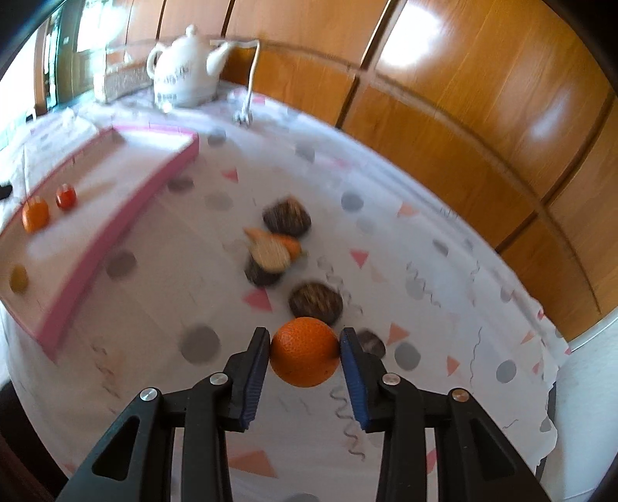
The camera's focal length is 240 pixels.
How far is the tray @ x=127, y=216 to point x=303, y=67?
16.2in
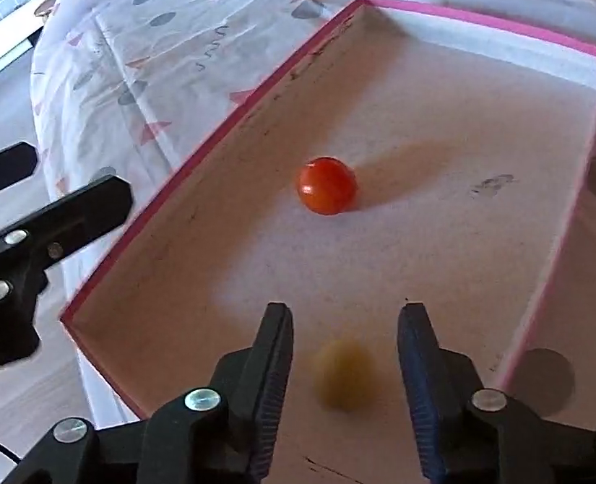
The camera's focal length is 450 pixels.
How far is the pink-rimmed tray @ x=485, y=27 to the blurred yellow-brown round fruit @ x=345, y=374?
9.2in
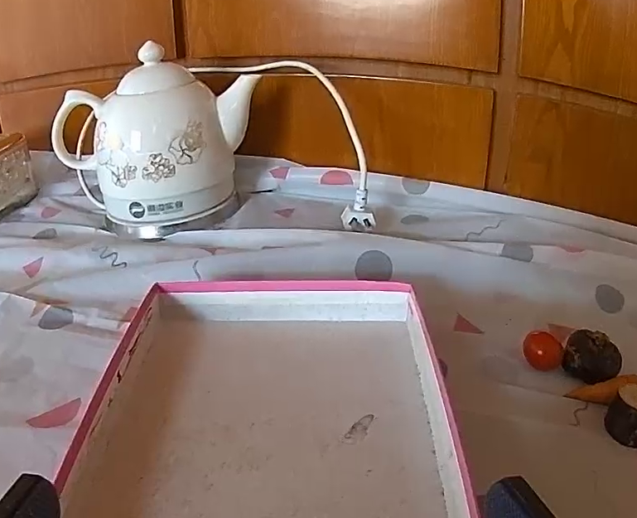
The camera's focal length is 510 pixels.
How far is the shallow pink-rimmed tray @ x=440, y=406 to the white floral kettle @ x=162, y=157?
13.9in
